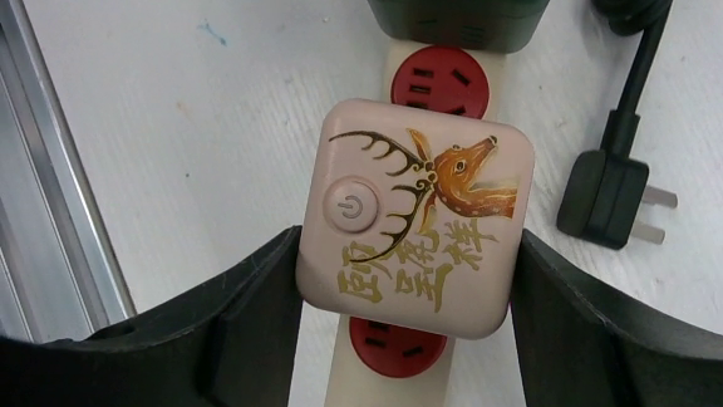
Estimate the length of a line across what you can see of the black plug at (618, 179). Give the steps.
True size ≈ 4.1 cm
Endpoints: (573, 164), (676, 199)
Size in pixels = √((676 − 573)² + (199 − 164)²) = 109 px
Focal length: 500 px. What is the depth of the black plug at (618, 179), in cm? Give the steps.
Depth = focal length × true size ÷ size in pixels = 500 × 4.1 ÷ 109 = 18.8 cm
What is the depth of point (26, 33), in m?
0.238
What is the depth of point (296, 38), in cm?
22.4
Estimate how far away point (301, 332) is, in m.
0.219
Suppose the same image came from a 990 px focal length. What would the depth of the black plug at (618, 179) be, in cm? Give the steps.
Depth = focal length × true size ÷ size in pixels = 990 × 4.1 ÷ 109 = 37.2 cm
